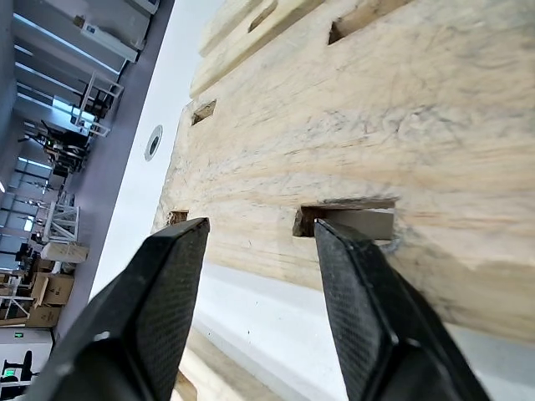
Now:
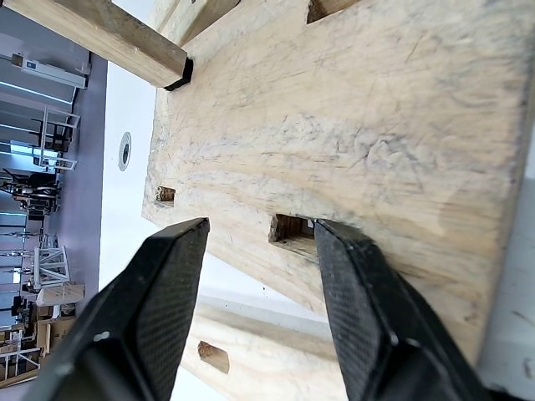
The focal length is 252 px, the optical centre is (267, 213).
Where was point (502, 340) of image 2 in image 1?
out of view
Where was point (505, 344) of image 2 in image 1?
out of view
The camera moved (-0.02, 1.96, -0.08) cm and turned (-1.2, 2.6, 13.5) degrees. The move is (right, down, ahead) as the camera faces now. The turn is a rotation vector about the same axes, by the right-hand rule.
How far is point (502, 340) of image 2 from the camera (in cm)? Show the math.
Match in image 1: out of view, so can't triangulate
Depth by eye ≈ 6.5 cm
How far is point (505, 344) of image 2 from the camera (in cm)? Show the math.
Match in image 1: out of view, so can't triangulate
Depth by eye ≈ 6.5 cm
